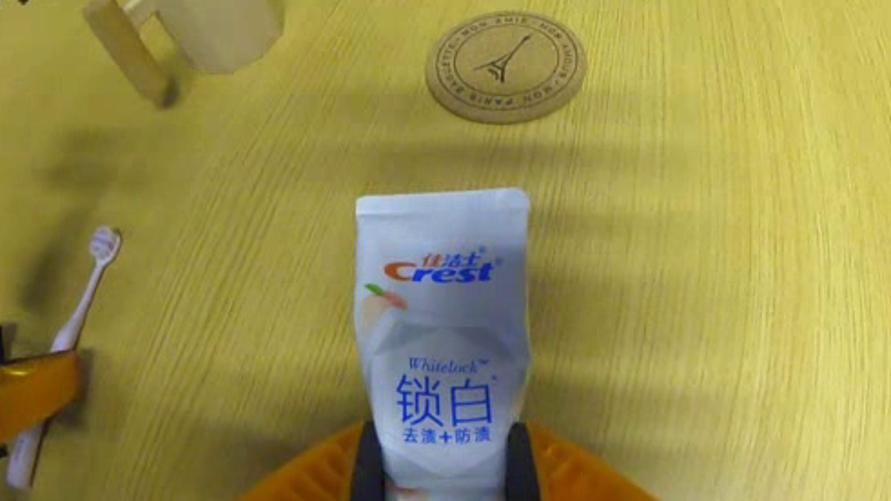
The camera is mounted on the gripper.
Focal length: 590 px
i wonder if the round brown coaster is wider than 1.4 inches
yep
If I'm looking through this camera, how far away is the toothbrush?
around 11.3 inches
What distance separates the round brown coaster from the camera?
around 12.6 inches
